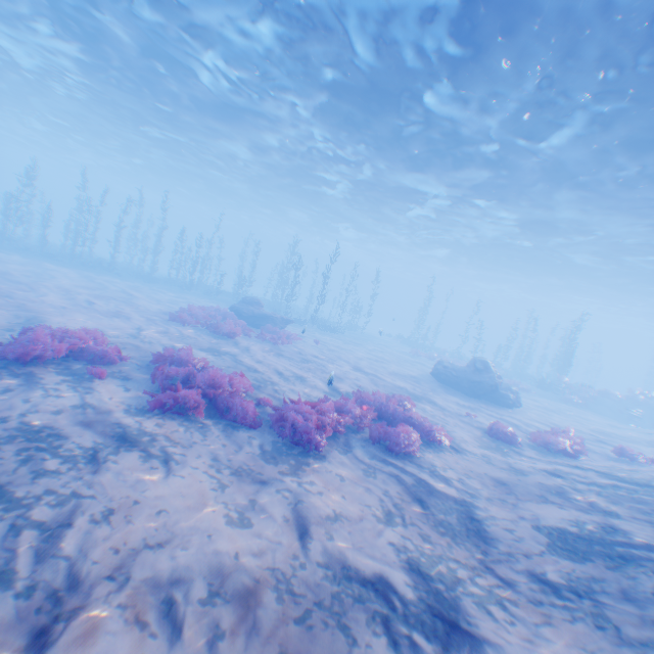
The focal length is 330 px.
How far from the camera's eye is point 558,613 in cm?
414

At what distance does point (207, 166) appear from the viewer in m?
33.8

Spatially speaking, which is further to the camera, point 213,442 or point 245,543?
point 213,442

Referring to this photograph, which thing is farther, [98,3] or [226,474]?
[98,3]

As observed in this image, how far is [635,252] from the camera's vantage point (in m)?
24.9

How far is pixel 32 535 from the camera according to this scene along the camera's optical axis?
11.8 feet

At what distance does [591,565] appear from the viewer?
4.95 meters

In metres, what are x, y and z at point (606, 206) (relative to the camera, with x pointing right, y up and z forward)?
(16.43, 7.06, 19.22)

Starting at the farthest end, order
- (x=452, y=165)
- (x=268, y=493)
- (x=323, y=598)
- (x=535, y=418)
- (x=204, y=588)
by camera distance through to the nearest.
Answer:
(x=452, y=165), (x=535, y=418), (x=268, y=493), (x=323, y=598), (x=204, y=588)

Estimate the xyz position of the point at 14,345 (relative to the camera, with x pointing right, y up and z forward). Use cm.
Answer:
(-688, -42, 721)

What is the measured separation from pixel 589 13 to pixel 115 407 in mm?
15599

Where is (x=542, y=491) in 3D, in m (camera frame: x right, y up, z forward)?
(4.94, -3.77, 7.51)

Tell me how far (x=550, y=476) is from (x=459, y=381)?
36.5ft

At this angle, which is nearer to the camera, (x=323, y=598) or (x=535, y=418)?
(x=323, y=598)

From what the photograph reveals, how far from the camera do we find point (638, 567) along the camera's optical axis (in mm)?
4789

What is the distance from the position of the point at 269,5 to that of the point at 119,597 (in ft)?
54.1

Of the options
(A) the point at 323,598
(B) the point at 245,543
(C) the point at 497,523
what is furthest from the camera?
(C) the point at 497,523

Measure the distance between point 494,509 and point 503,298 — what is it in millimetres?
74680

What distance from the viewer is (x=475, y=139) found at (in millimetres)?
16219

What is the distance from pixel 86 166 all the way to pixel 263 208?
31695 millimetres

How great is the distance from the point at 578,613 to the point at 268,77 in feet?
67.5

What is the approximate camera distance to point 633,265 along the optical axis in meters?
27.7

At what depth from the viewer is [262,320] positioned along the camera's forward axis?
21.4 metres
